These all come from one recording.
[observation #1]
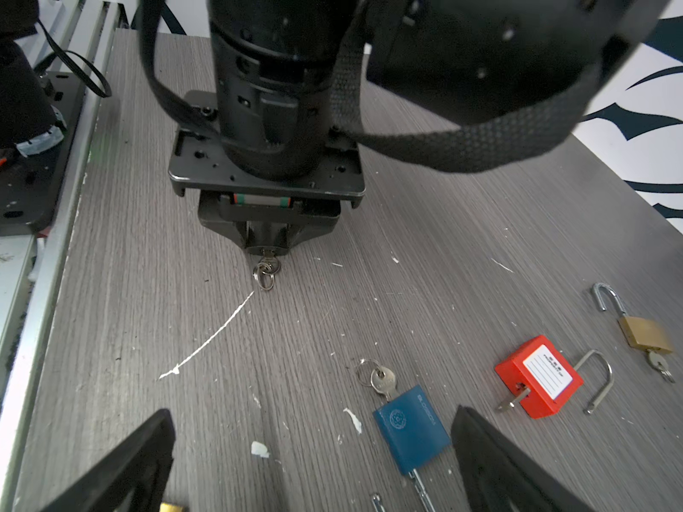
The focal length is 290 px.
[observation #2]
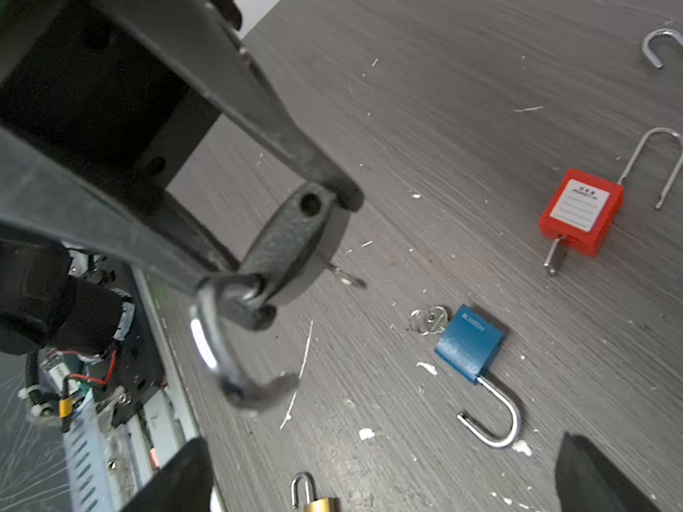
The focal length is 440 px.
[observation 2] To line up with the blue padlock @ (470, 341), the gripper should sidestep right.
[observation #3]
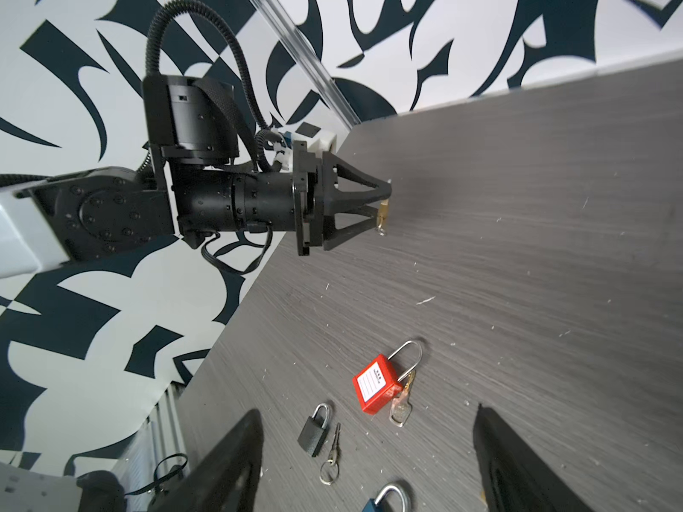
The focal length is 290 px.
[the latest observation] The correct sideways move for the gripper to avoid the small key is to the left.
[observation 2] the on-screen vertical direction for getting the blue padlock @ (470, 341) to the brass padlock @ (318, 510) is down
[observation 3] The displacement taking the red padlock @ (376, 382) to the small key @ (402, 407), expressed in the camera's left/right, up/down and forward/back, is 26 mm right, 20 mm down and 11 mm back.
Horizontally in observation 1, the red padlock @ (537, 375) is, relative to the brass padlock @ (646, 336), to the left.
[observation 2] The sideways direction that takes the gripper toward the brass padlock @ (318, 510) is left.
